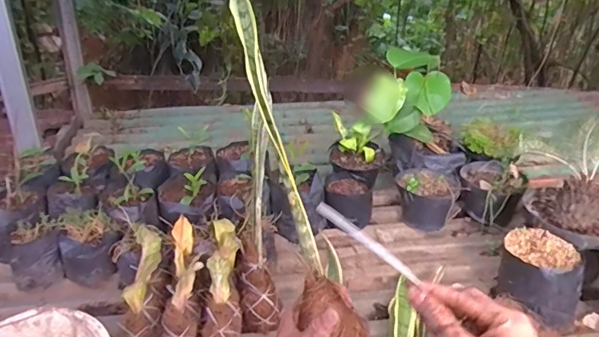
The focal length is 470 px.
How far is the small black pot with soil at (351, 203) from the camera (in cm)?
133.3
